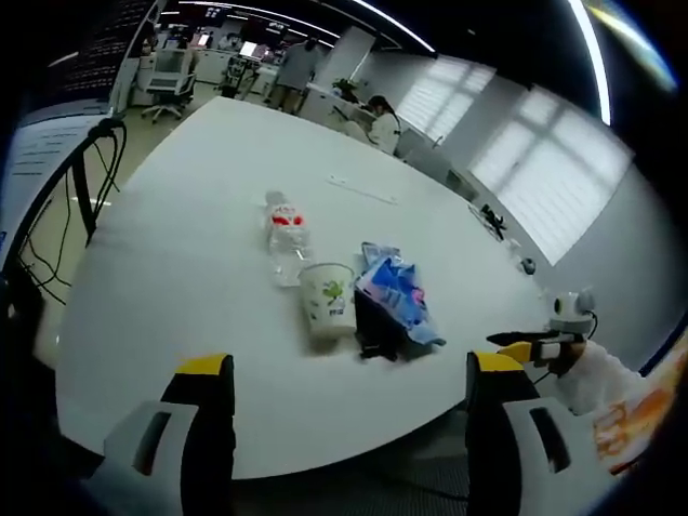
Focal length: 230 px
Distance between the spot at pixel (209, 149) and the spot at pixel (294, 132) please
In centimeters, please. ~41.5 centimeters
Is there a paper cup in this image? yes
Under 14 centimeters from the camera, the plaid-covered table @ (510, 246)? can't see any plaid-covered table
Quick one: depth of the spot at pixel (326, 63), in centimeters? ~429.0 centimeters
Compute the depth of the thin white strip @ (365, 190) in camera coordinates. In centimeters, please. ~67.1 centimeters
Please report the distance between the lens and the white table @ (192, 268). In centimeters, please. ~25.1 centimeters
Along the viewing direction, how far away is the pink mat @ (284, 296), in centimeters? not in frame
